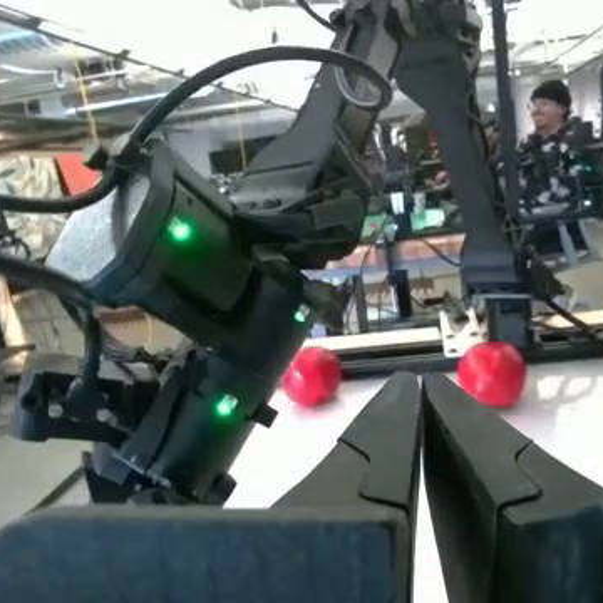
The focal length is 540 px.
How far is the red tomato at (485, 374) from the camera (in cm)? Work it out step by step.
Physical size ≈ 6.3 cm
Endpoints: (459, 374), (525, 374)
Apparent size = 525 - 459 = 66 px
Distance = focal length × physical size / apparent size = 540 × 6.3 / 66 = 51.5 cm
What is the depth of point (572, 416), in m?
0.507
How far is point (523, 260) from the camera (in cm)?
59.1
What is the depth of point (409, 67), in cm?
47.5
